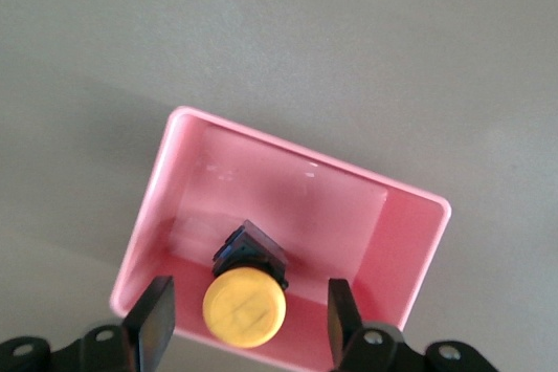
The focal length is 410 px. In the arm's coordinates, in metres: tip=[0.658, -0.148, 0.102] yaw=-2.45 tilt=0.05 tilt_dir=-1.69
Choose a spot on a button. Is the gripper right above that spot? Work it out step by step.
Button: at (244, 307)
Going straight down, the gripper lands at: (254, 271)
Offset right in the picture ≈ -0.005 m
Offset up in the picture ≈ -0.015 m
Picture right, in the arm's axes = (cos(yaw), sin(yaw)) = (cos(-2.45), sin(-2.45)) = (-0.770, -0.638)
Picture up, in the arm's axes = (-sin(yaw), cos(yaw)) = (0.638, -0.770)
Move = offset right * picture right + offset up * picture up = -0.005 * (-0.770, -0.638) + (-0.015) * (0.638, -0.770) = (-0.006, 0.015) m
Goal = tip + move = (0.658, -0.148) + (-0.006, 0.015) = (0.652, -0.133) m
Length of the move = sqrt((-0.006)^2 + 0.015^2) = 0.016 m
Lined up (within 0.02 m)? 0.016 < 0.02, so yes
